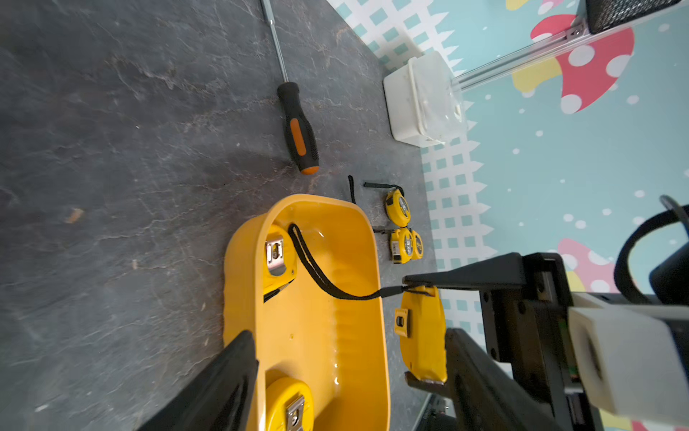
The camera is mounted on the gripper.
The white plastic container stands 0.13 m high.
